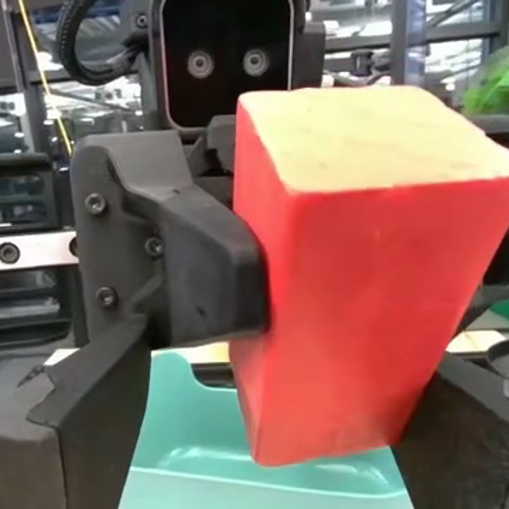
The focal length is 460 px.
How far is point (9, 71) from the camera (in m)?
3.176
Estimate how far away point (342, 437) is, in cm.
8.2
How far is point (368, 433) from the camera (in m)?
0.083
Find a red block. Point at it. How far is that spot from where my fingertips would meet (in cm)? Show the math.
Where the fingertips would meet: at (261, 338), depth: about 11.0 cm
Red block: at (379, 190), depth: about 5.1 cm
Forward = object depth - fingertip depth = 5.1 - 11.0 = -5.9 cm
Right of the fingertips: about 0.8 cm
Down from the fingertips: about -2.7 cm
Distance = sqrt(forward^2 + right^2 + down^2) = sqrt((-5.9)^2 + 0.8^2 + (-2.7)^2) = 6.5 cm
